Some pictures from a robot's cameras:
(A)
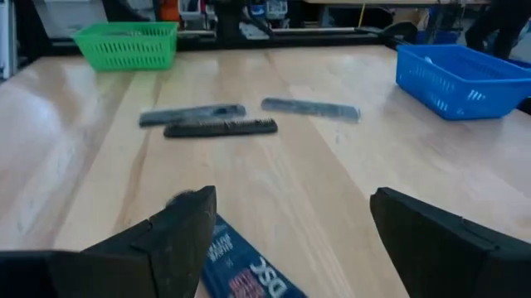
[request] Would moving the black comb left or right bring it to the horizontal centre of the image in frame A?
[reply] right
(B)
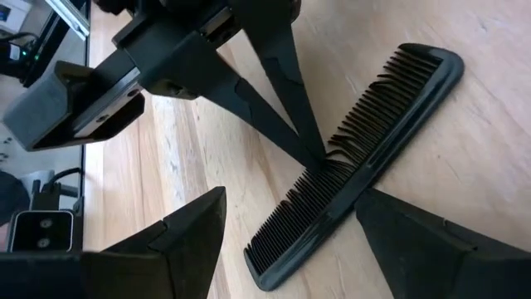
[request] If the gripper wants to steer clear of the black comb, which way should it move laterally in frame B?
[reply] left
